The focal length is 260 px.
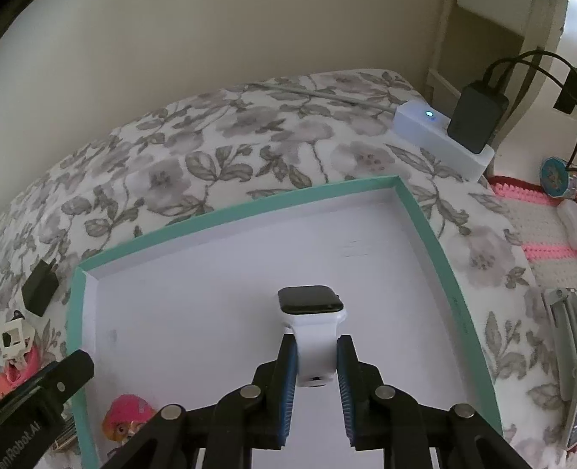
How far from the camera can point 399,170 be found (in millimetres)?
231

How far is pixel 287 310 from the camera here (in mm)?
114

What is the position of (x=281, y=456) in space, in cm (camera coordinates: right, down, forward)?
(-0.8, 13.3, 11.7)

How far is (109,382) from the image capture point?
0.493 ft

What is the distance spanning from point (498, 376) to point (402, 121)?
0.261 metres

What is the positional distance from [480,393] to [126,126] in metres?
0.557

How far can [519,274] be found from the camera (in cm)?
16.2

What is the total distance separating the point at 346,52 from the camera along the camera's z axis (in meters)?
0.367

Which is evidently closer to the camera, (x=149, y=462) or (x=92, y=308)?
(x=149, y=462)

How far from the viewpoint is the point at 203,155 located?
255 millimetres

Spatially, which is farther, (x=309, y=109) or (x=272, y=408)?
(x=309, y=109)

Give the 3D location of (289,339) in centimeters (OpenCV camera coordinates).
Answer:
(0.0, 4.6, 10.8)

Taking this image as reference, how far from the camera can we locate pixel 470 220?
196 millimetres

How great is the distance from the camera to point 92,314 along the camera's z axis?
180 mm

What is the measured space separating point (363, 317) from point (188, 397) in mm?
133

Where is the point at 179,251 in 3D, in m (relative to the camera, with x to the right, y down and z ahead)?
(-0.091, 0.011, 0.204)

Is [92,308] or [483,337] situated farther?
[92,308]

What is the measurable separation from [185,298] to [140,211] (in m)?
0.121

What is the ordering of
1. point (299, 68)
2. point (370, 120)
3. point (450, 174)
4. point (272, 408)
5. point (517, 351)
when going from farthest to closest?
1. point (299, 68)
2. point (370, 120)
3. point (450, 174)
4. point (517, 351)
5. point (272, 408)

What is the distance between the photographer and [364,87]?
32.7cm

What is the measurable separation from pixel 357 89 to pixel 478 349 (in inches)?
13.68

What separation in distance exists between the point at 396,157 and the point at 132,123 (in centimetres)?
40.5

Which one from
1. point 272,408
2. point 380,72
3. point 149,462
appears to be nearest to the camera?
point 149,462
